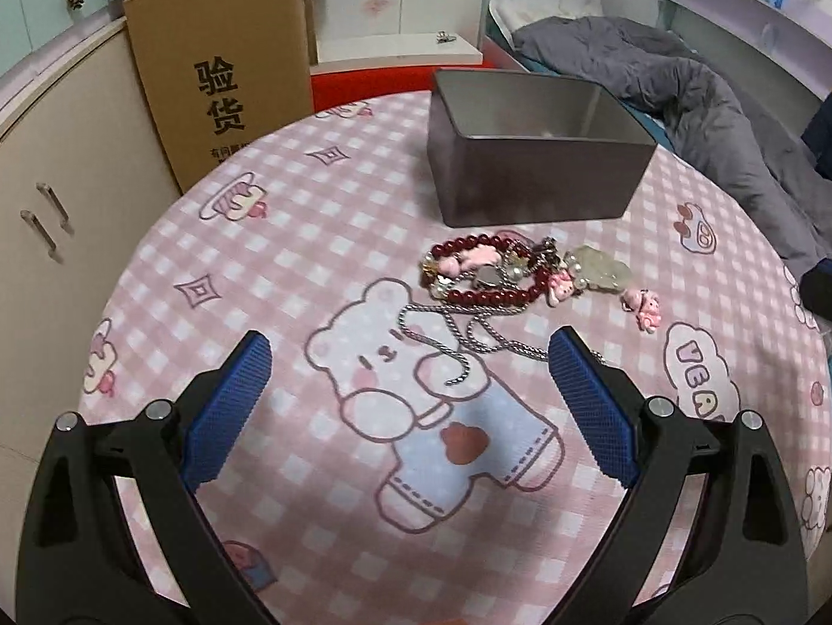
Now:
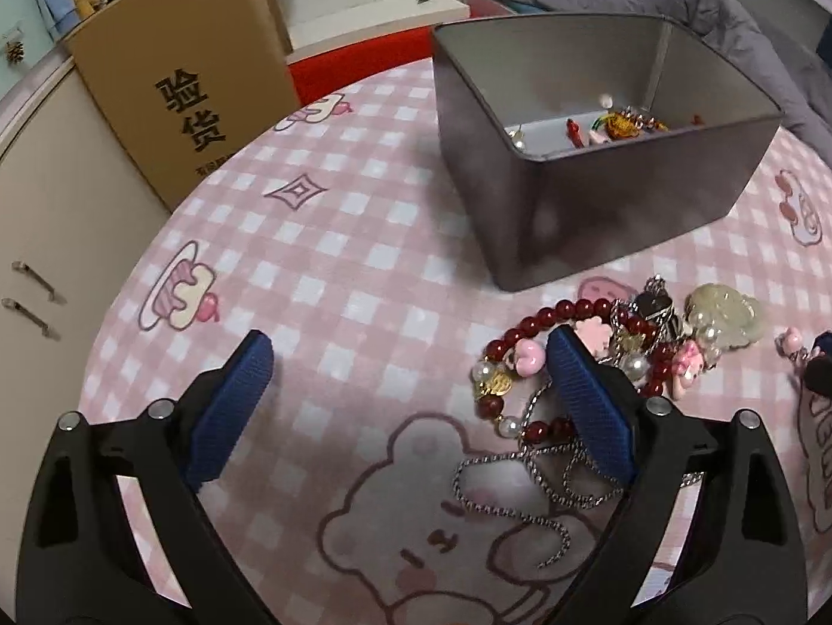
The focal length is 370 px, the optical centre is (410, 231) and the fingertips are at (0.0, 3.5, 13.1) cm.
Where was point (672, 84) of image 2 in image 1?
[598, 130]
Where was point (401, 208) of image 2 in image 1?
[395, 174]
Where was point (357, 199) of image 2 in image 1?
[368, 165]
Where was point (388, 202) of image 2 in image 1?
[387, 170]
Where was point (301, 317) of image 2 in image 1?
[322, 221]
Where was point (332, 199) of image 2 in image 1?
[352, 163]
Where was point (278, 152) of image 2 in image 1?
[318, 131]
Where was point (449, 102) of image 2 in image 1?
[436, 121]
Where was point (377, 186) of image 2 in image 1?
[382, 161]
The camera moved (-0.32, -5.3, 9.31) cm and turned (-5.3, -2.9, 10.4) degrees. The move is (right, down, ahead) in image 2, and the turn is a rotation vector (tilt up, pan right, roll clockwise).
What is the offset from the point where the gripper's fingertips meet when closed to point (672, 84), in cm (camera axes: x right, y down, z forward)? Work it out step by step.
In image 1: (598, 130)
Lens distortion: too large to triangulate
Depth ≈ 16.1 cm
Right of the camera ≈ 15.1 cm
Down from the camera ≈ -8.5 cm
Offset = (right, down, depth) - fingertips = (15.1, -8.5, 16.1) - (0.0, 3.5, 13.1) = (15.1, -12.0, 3.0) cm
Between the fingers? no
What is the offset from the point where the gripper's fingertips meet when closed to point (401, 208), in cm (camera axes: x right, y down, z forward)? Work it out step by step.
In image 1: (395, 174)
Lens distortion: small
Corrected for the turn = (395, 174) rotated by (5.3, 2.9, -10.4) degrees = (400, 141)
Disparity in y = 141 - 208 = -67 px
Pixels from centre = 141 - 231 = -90 px
Depth = (focal length × move down - pixels from centre × move ahead) / disparity = (370 × (-5.3) - (-90) × 9.31) / (-67) = (-1961 - (-837.9)) / (-67) = -1123.1 / (-67) = 16.8 cm
Right of the camera = (x - centre x) × depth / focal length = (401 - 410) × 16.8 / 370 = -0.4 cm
Down from the camera = (y - centre y) × depth / focal length = (208 - 231) × 16.8 / 370 = -1.0 cm
Offset = (right, down, depth) - fingertips = (-0.4, -1.0, 16.8) - (0.0, 3.5, 13.1) = (-0.4, -4.5, 3.7) cm
Between the fingers? no
